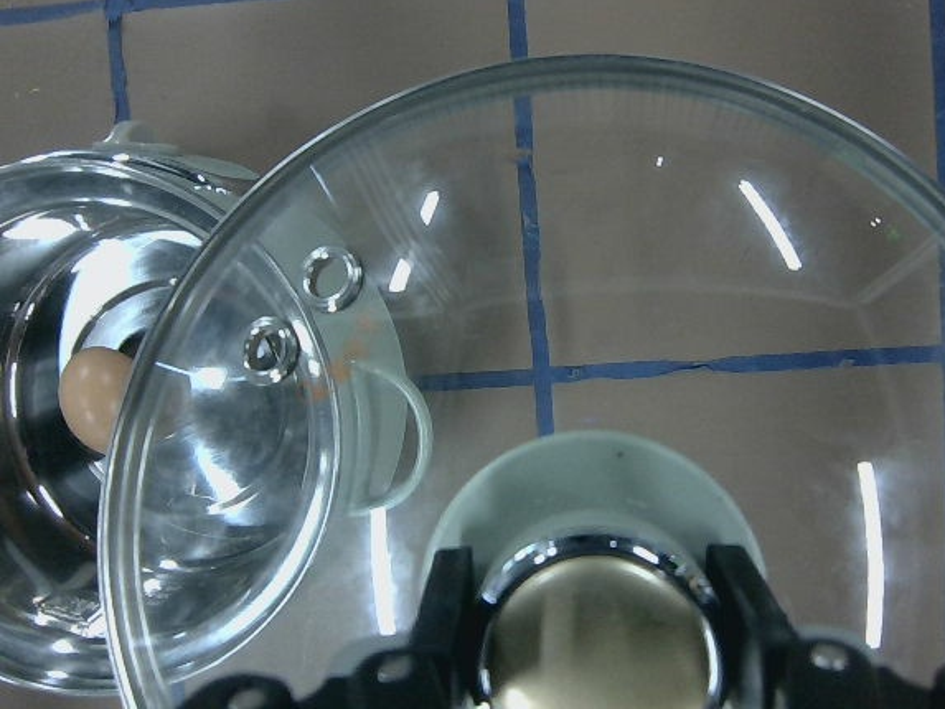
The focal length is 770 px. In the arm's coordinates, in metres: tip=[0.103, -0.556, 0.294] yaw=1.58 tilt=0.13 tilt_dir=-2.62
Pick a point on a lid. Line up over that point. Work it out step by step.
Lid: at (662, 262)
Going straight down, the gripper lands at: (587, 589)
Error right in the image ≈ 0.046 m
Error up in the image ≈ 0.087 m
Image right, in the arm's axes = (cos(yaw), sin(yaw)) = (cos(1.58), sin(1.58)) = (-0.009, 1.000)
Image up, in the arm's axes = (-sin(yaw), cos(yaw)) = (-1.000, -0.009)
Move = error right · image right + error up · image up = 0.046 · (-0.009, 1.000) + 0.087 · (-1.000, -0.009) = (-0.087, 0.045) m
New position = tip + move = (0.103, -0.556) + (-0.087, 0.045) = (0.016, -0.511) m
Length of the move = √((-0.087)² + 0.045²) = 0.098 m
Lined up already (within 0.02 m)? 0.098 ≥ 0.02, so no
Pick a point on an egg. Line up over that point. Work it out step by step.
Egg: at (93, 380)
Going straight down, the gripper lands at: (587, 589)
Error right in the image ≈ -0.250 m
Error up in the image ≈ 0.031 m
Image right, in the arm's axes = (cos(yaw), sin(yaw)) = (cos(1.58), sin(1.58)) = (-0.009, 1.000)
Image up, in the arm's axes = (-sin(yaw), cos(yaw)) = (-1.000, -0.009)
Move = error right · image right + error up · image up = -0.250 · (-0.009, 1.000) + 0.031 · (-1.000, -0.009) = (-0.029, -0.250) m
New position = tip + move = (0.103, -0.556) + (-0.029, -0.250) = (0.074, -0.806) m
Length of the move = √((-0.029)² + (-0.250)²) = 0.252 m
Lined up already (within 0.02 m)? 0.252 ≥ 0.02, so no
